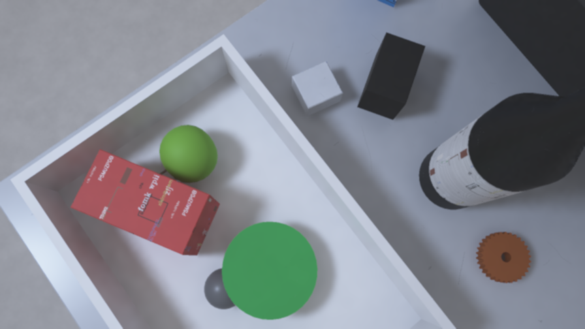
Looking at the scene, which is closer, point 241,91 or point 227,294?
point 227,294

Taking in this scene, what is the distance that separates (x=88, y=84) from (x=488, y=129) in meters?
1.380

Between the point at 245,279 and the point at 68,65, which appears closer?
the point at 245,279

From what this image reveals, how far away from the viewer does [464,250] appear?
544 millimetres

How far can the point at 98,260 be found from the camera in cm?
51.2

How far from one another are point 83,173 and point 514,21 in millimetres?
522

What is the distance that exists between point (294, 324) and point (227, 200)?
156mm

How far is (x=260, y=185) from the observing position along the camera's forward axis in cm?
55.0

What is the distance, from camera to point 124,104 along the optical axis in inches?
19.32

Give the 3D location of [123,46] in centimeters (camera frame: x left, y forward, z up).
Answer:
(53.6, 151.3, 37.6)

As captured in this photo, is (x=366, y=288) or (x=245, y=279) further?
(x=366, y=288)

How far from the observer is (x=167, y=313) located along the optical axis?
0.520m

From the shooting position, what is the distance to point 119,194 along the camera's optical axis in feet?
1.523

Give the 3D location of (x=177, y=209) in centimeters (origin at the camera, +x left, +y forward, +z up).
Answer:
(11.1, 46.2, -4.4)

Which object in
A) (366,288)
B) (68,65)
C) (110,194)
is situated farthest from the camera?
(68,65)

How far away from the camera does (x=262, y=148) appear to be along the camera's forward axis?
0.559 metres

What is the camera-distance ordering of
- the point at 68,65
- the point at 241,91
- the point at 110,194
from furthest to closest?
1. the point at 68,65
2. the point at 241,91
3. the point at 110,194

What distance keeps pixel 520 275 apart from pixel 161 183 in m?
0.397

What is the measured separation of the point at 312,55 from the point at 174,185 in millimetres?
240

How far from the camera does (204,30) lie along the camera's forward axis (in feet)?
5.019

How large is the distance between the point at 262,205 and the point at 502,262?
275 mm

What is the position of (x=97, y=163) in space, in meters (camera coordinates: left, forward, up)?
(0.192, 0.470, 0.001)

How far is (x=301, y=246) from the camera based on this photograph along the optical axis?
0.509m
